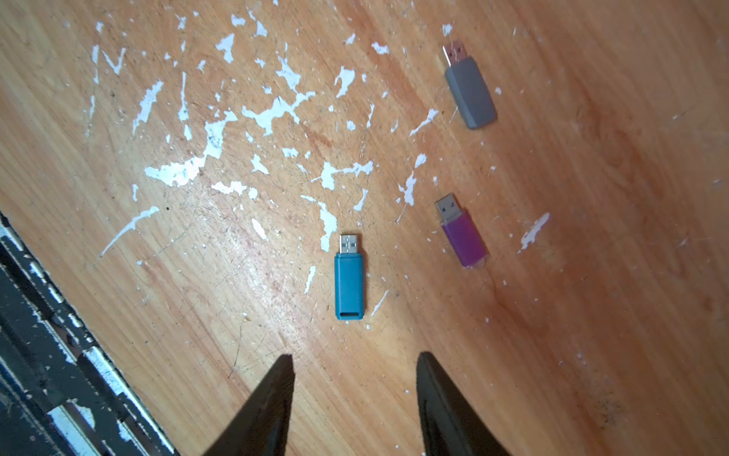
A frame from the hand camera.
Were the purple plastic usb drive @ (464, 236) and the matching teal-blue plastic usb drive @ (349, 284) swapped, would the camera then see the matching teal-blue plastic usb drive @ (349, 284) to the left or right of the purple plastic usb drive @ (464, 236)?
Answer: right
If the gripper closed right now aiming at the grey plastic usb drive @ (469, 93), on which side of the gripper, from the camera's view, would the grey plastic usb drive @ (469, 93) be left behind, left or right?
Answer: right
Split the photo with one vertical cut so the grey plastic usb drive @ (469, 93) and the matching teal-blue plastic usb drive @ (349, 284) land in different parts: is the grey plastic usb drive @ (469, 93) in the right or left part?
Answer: right
